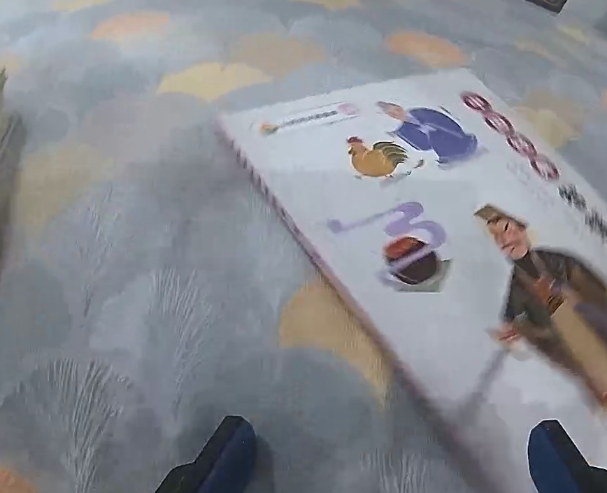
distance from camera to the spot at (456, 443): 12cm
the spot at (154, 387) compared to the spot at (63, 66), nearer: the spot at (154, 387)
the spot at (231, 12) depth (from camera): 26cm
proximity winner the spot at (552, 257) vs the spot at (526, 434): the spot at (526, 434)
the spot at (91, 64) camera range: 21cm
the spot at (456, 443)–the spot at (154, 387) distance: 10cm
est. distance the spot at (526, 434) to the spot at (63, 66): 30cm
